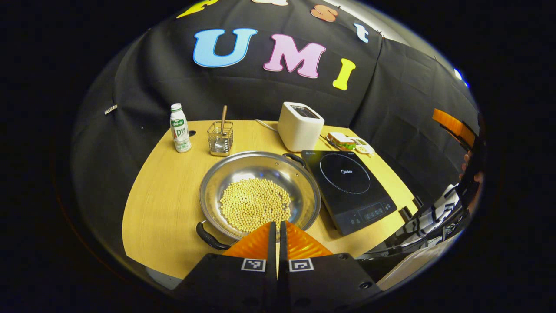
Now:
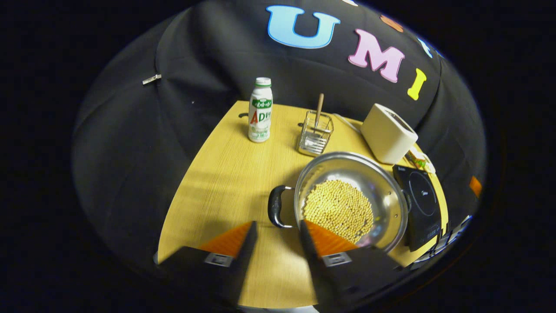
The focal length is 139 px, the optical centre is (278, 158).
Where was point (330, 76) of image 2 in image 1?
[248, 87]
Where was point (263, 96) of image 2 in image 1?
[176, 118]
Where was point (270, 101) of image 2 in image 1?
[182, 120]
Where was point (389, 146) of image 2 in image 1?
[294, 135]
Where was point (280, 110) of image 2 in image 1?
[205, 124]
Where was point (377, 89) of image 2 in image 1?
[298, 89]
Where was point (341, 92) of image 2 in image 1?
[262, 99]
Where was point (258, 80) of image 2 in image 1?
[172, 106]
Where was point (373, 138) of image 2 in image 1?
[283, 132]
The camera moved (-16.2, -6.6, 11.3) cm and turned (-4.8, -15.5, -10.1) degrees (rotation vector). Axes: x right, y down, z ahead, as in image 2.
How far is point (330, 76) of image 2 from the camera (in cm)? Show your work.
In image 1: (248, 87)
Lens distortion: too large to triangulate
Depth by eye ≈ 54.3 cm
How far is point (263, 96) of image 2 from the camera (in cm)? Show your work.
In image 1: (176, 118)
Lens distortion: too large to triangulate
Depth by eye ≈ 30.1 cm
